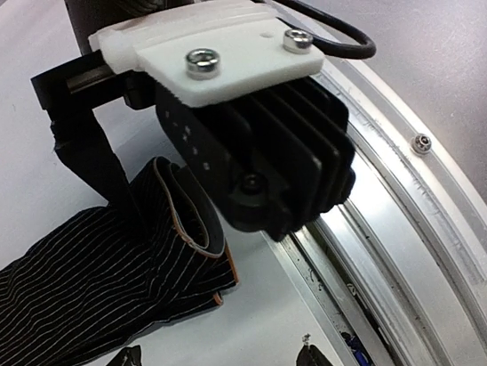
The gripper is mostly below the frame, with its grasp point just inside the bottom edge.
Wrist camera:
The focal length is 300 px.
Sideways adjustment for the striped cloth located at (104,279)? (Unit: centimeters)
6.9 centimeters to the left
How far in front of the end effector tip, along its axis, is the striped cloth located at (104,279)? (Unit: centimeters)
Approximately 7.4 centimeters
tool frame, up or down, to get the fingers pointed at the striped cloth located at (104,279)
Down
